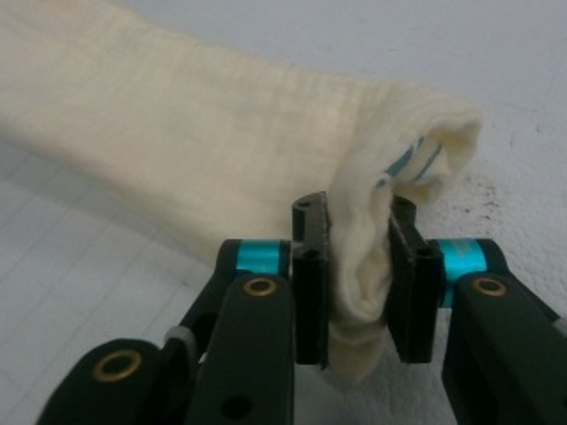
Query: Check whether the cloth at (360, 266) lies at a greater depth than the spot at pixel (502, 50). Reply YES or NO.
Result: NO
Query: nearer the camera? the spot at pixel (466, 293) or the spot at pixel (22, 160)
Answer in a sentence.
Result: For the spot at pixel (466, 293) versus the spot at pixel (22, 160), closer to the camera is the spot at pixel (466, 293).
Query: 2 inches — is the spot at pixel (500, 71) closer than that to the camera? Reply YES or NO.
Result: NO
